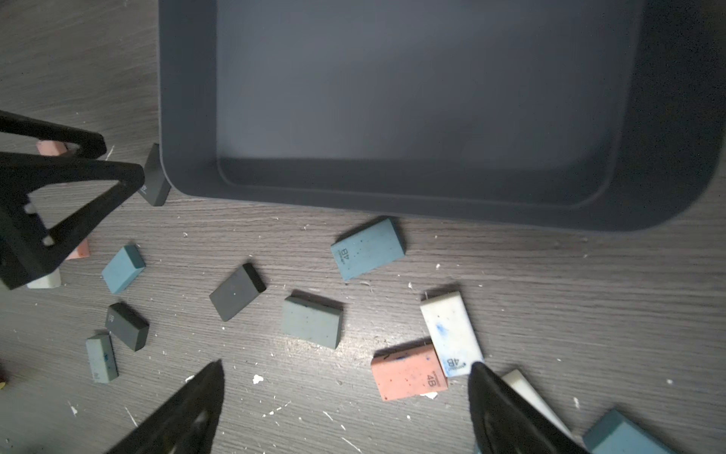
**Question:** If the two objects were slid sideways until they lined up along the camera's line of sight, which would be blocked from view, the dark grey block eraser at x=127, y=325 or the white eraser at x=518, y=377?
**Answer:** The dark grey block eraser

**Question:** To reach the white eraser at x=518, y=377 from the image centre, should the gripper move away from or towards the image's left edge?
**Answer:** Away from

**Question:** To crop the dark grey block eraser at x=127, y=325 out of this picture while leaving the white eraser at x=518, y=377 in, which edge, right or left, should the crop come from?
**Answer:** Left

**Question:** If the two objects were slid sideways until they lined up along the camera's line of sight, which would block the other from view, the dark grey block eraser at x=127, y=325 or the white eraser at x=518, y=377?
**Answer:** The white eraser

